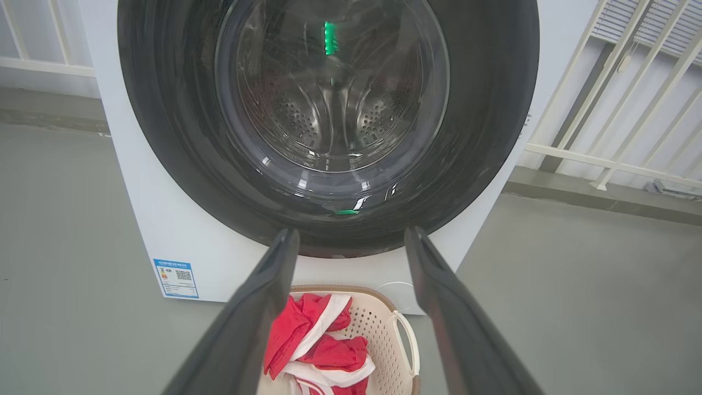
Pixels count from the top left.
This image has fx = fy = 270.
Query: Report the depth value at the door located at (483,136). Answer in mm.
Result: 352mm
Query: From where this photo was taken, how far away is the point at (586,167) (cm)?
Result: 132.4cm
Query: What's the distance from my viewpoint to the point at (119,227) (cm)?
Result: 70.1cm
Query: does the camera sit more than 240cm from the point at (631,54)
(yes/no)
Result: no
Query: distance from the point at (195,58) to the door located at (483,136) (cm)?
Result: 37.6cm
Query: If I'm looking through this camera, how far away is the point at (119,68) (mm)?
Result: 326mm
